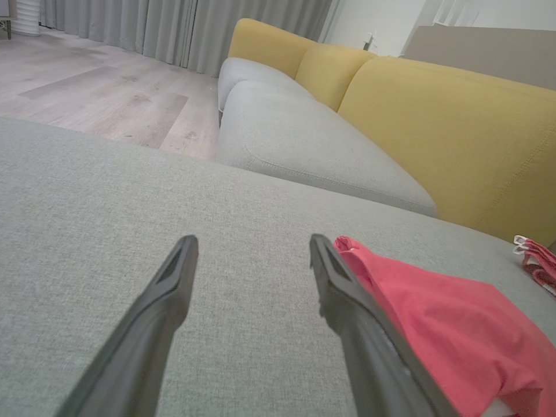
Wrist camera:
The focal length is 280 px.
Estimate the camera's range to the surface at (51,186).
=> 9.6 inches
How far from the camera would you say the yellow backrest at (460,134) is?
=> 32.8 inches
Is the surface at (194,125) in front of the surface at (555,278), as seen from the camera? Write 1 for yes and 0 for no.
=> 0
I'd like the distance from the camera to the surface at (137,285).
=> 7.3 inches
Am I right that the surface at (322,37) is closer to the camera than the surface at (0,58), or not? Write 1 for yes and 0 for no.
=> 0
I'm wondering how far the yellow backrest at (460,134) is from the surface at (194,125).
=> 53.0 inches
